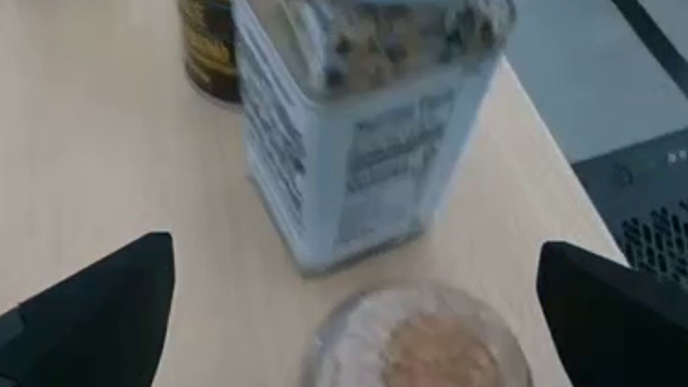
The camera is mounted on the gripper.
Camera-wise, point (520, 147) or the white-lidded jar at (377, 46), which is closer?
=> The white-lidded jar at (377, 46) is closest.
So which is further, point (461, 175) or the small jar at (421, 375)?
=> Point (461, 175) is further.
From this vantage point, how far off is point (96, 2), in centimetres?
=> I'd say 21.3 cm.
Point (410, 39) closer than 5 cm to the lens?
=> No.
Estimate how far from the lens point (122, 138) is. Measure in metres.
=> Approximately 0.182 m.
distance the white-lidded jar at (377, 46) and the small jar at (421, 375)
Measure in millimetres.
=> 51 mm or so.
